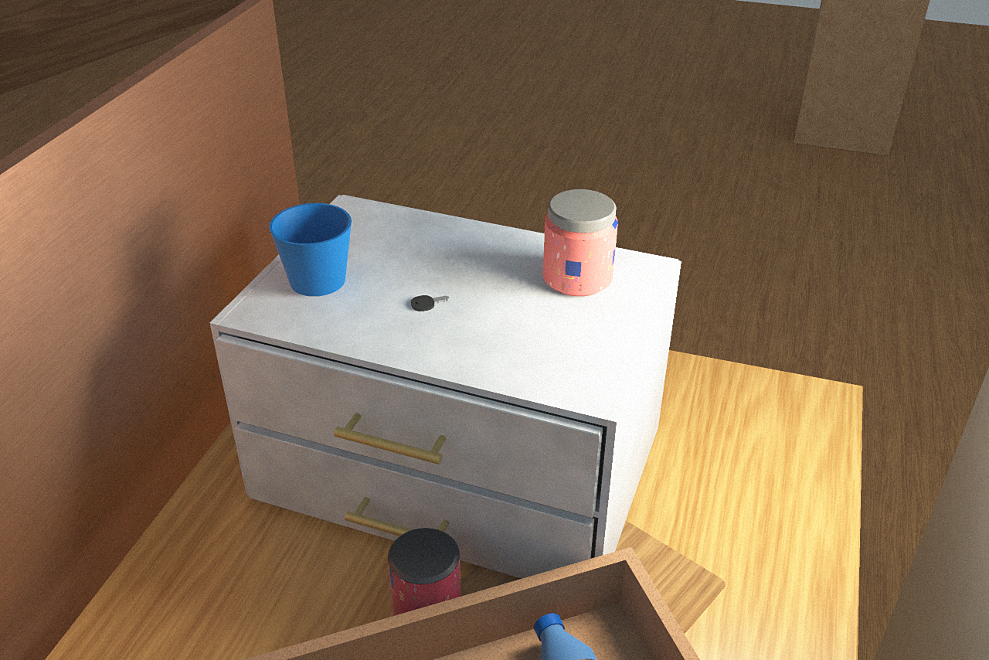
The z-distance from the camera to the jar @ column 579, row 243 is 1063 mm.
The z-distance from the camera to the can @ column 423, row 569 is 999 mm.
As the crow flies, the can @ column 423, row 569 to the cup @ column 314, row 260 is 350 mm.
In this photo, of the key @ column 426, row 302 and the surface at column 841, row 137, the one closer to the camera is the key @ column 426, row 302.
